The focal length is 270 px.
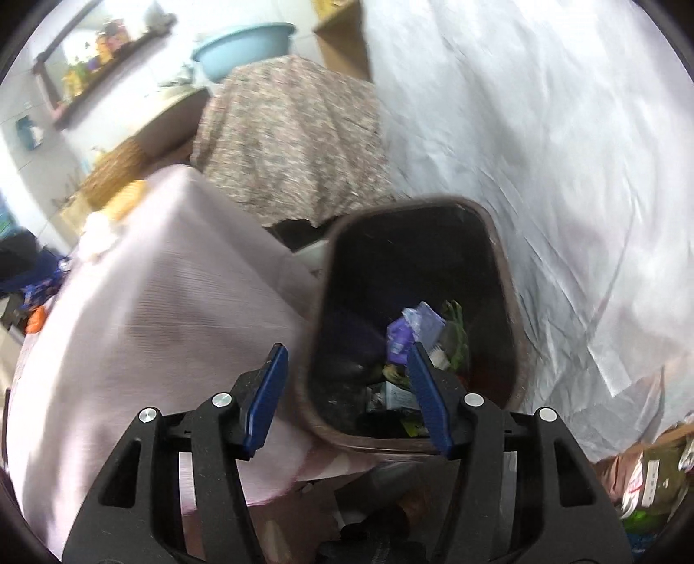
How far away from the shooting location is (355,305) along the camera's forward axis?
1.263ft

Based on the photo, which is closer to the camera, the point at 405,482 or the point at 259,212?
the point at 405,482

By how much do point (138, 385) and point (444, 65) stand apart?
0.447 metres

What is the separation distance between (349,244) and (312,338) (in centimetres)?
15.4

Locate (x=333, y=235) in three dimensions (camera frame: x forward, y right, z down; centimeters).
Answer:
(34.6, -1.8, -5.8)

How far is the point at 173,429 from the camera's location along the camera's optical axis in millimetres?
62

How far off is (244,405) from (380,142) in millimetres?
833

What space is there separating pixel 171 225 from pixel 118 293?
0.070 metres

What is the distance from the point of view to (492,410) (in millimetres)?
65

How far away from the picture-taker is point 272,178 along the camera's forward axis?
2.433ft

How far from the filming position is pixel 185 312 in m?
0.158

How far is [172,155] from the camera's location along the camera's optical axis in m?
0.585

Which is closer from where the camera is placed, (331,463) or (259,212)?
(331,463)

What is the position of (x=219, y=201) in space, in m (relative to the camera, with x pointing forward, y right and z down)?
(0.287, -0.155, -0.095)

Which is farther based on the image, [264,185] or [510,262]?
[264,185]

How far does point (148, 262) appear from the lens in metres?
0.139

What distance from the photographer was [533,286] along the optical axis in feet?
0.809

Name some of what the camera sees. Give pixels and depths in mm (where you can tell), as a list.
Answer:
- purple wrapper (405, 332)
- trash bin (495, 245): 253 mm
